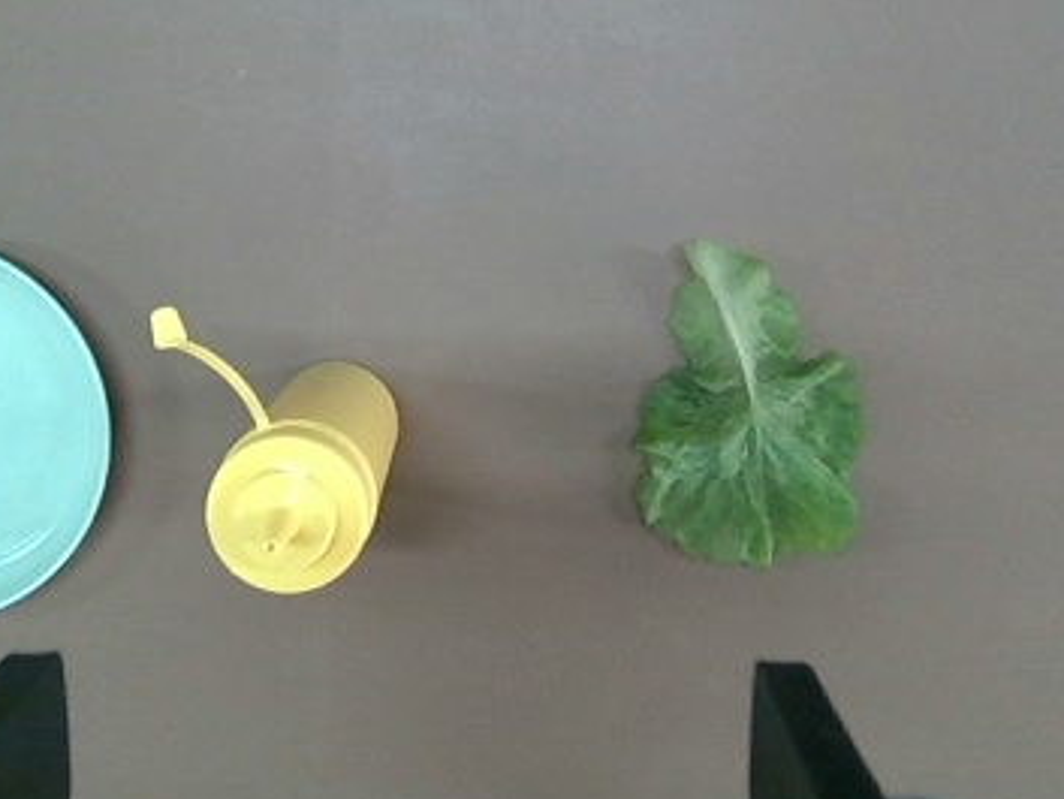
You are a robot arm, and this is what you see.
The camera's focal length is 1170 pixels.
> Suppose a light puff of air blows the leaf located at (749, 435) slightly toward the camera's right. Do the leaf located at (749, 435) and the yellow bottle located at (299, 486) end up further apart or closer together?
further apart
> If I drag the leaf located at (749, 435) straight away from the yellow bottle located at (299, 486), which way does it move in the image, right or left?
right
